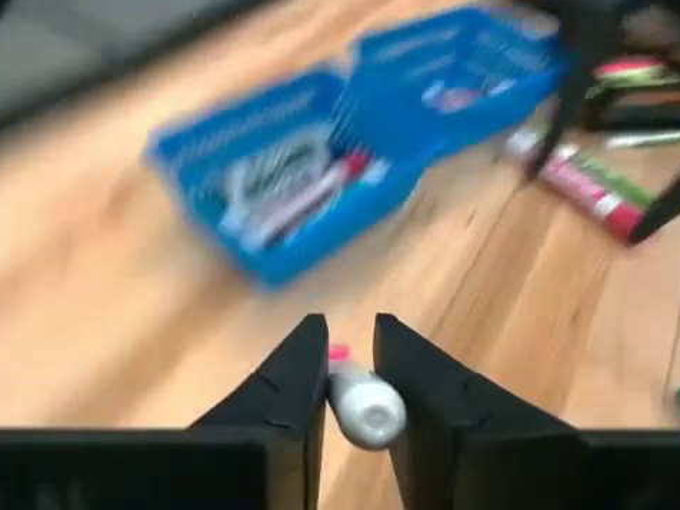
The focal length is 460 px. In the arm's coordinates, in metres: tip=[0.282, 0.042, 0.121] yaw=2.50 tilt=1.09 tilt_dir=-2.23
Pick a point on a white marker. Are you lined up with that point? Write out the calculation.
White marker: pixel (366, 402)
Spot straight below the gripper: (320, 498)
Gap right in the picture ≈ -0.002 m
Gap up in the picture ≈ -0.026 m, after correcting for the viewing angle (in raw pixels, the point is above the landing spot)
Picture right, in the arm's axes = (cos(yaw), sin(yaw)) = (cos(2.50), sin(2.50)) = (-0.801, 0.598)
Picture up, in the arm's axes = (-sin(yaw), cos(yaw)) = (-0.598, -0.801)
Move = gap right × picture right + gap up × picture up = -0.002 × (-0.801, 0.598) + (-0.026) × (-0.598, -0.801) = (0.017, 0.020) m
New position = tip + move = (0.282, 0.042) + (0.017, 0.020) = (0.299, 0.062) m
Distance to move = √(0.017² + 0.020²) = 0.026 m
Lined up (within 0.02 m)? 0.026 ≥ 0.02, so no
